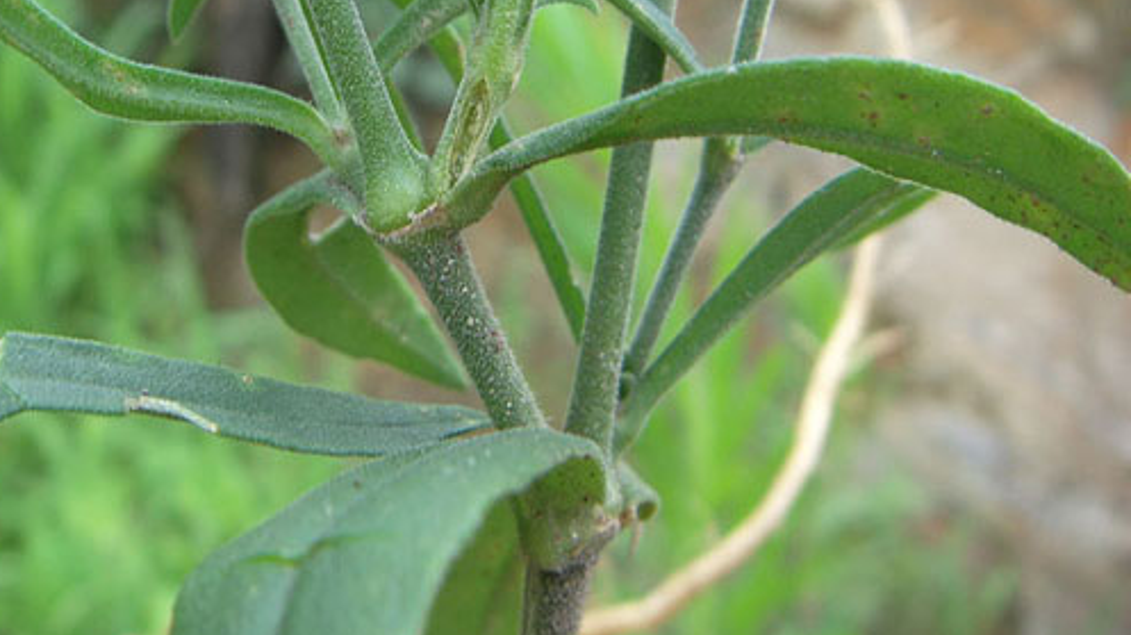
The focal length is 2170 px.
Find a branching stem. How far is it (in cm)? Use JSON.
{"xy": [474, 328], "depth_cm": 17.6}
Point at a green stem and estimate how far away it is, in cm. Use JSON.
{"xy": [683, 246], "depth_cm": 20.0}
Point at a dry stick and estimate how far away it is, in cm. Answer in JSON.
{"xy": [813, 392], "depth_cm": 31.8}
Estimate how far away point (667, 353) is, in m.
0.196
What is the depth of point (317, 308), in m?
0.223
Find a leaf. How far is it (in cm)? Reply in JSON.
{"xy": [144, 388], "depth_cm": 17.7}
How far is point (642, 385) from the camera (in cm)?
19.9
